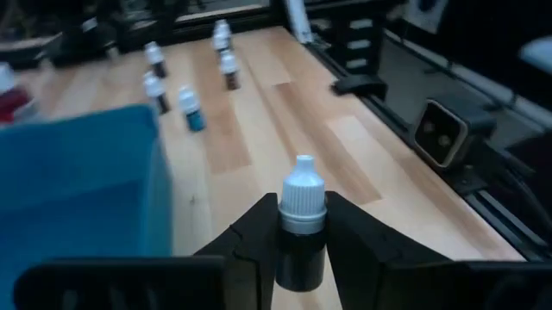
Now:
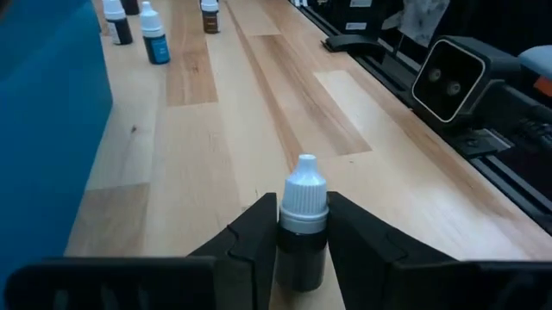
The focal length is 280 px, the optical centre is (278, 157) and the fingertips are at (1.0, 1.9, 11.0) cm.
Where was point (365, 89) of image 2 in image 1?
[372, 134]
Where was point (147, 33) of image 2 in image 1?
[186, 110]
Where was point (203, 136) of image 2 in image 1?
[247, 201]
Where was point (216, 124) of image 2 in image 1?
[254, 187]
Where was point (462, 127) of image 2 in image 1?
[457, 168]
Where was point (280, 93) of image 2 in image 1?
[300, 146]
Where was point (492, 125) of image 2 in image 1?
[480, 170]
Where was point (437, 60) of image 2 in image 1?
[429, 115]
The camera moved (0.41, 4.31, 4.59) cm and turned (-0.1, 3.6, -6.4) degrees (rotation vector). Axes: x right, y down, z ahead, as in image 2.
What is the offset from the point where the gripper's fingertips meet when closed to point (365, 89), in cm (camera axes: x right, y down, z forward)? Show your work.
Same point in image 1: (372, 134)
Lens distortion: small
Without the rotation = (372, 134) rotated by (0.1, -3.6, 6.4) degrees = (355, 143)
Disparity in y = 143 - 89 = 54 px
Pixels from centre = 143 - 157 = -14 px
Depth = (focal length * move down - pixels from centre * move ahead) / disparity = (280 * 4.31 - (-14) * 4.59) / 54 = (1206.8 - (-64.26)) / 54 = 1271.06 / 54 = 23.5 cm
Right of the camera = (x - centre x) * depth / focal length = (365 - 278) * 23.5 / 280 = 7.3 cm
Down from the camera = (y - centre y) * depth / focal length = (89 - 157) * 23.5 / 280 = -5.7 cm
Offset = (right, down, depth) - fingertips = (7.3, -5.7, 23.5) - (1.0, 1.9, 11.0) = (6.3, -7.6, 12.5) cm
Would closing now pinch that exact spot? no
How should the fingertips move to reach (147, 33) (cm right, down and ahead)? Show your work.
Same point in image 1: (186, 110)
Lens distortion: small
Without the rotation = (186, 110) rotated by (0.1, -3.6, 6.4) degrees = (172, 97)
Disparity in y = 97 - 33 = 64 px
Pixels from centre = 97 - 157 = -60 px
Depth = (focal length * move down - pixels from centre * move ahead) / disparity = (280 * 4.31 - (-60) * 4.59) / 64 = (1206.8 - (-275.4)) / 64 = 1482.2 / 64 = 23.2 cm
Right of the camera: about -10.9 cm
Down from the camera: about -10.4 cm
Offset = (right, down, depth) - fingertips = (-10.9, -10.4, 23.2) - (1.0, 1.9, 11.0) = (-11.9, -12.3, 12.2) cm
Would closing now pinch that exact spot? no
